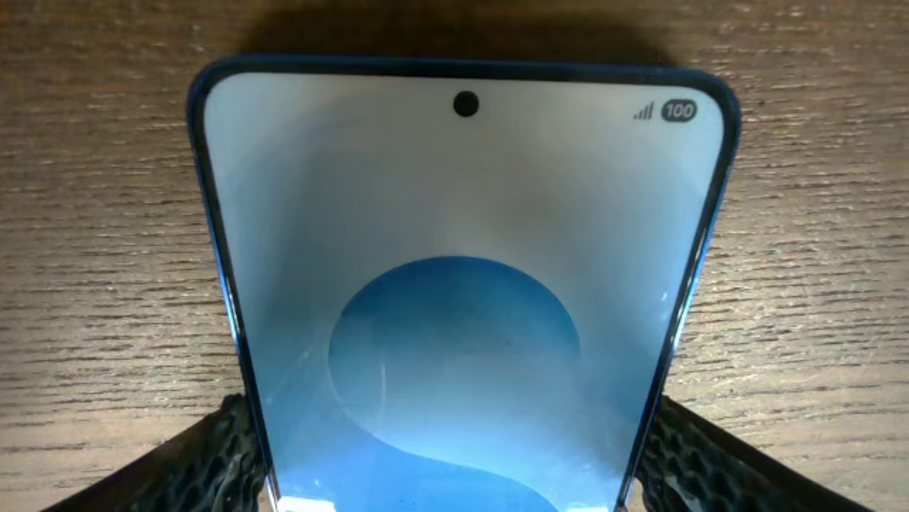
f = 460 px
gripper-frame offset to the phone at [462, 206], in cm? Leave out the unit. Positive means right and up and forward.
[0.2, 5.0, -1.0]
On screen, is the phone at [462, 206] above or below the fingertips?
above
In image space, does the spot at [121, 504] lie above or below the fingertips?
below
